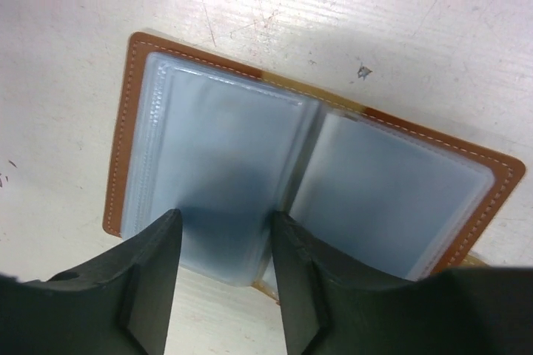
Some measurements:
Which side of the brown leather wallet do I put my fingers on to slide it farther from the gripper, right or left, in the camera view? left
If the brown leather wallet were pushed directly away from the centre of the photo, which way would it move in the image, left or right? right
